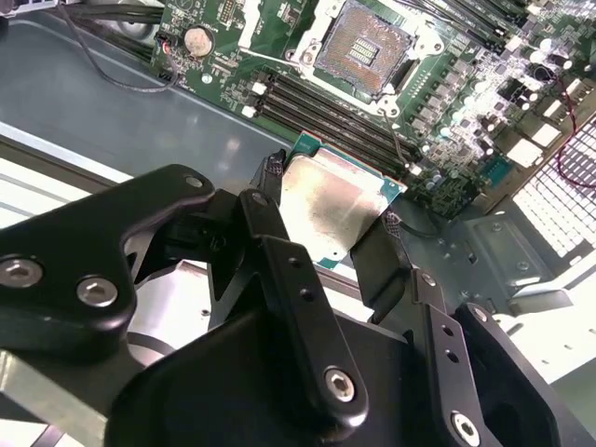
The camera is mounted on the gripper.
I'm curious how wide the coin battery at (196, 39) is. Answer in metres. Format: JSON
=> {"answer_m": 0.021}
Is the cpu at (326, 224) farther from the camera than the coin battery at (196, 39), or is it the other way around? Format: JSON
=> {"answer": "coin battery"}
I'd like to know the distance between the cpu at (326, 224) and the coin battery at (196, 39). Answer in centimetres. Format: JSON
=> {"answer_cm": 19.7}
